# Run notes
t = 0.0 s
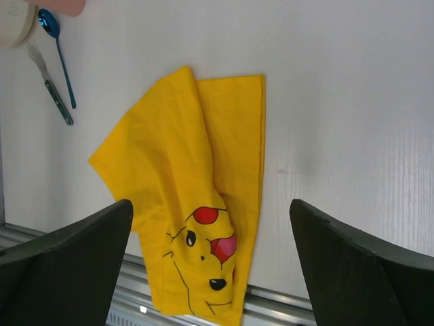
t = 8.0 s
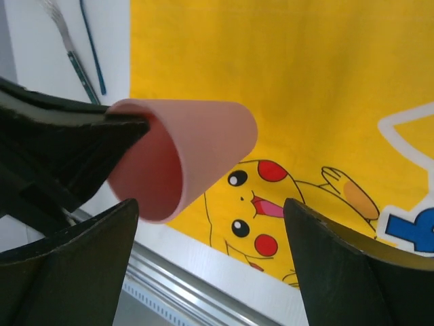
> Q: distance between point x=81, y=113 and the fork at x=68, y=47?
roughly 38.9 centimeters
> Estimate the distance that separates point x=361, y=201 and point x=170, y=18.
roughly 33.4 centimeters
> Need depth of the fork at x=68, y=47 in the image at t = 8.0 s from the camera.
roughly 46.9 centimeters
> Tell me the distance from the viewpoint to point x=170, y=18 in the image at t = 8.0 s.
roughly 35.5 centimeters
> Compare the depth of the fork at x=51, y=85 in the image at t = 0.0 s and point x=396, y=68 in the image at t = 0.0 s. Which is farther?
the fork at x=51, y=85 in the image at t = 0.0 s
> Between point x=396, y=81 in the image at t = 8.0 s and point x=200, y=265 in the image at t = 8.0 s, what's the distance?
roughly 38.6 centimeters
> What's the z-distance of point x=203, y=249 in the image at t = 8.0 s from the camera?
roughly 44.4 centimeters
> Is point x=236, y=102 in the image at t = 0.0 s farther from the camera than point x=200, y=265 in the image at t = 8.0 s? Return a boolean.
false
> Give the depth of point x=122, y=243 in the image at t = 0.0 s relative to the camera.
roughly 13.1 centimeters
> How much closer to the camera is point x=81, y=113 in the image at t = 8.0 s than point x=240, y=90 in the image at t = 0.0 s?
20.3 centimeters
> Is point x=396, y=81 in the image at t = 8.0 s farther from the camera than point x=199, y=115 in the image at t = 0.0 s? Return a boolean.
false
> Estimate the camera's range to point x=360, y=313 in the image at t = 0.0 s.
roughly 7.8 centimeters
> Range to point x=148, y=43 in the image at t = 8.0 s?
roughly 38.5 centimeters
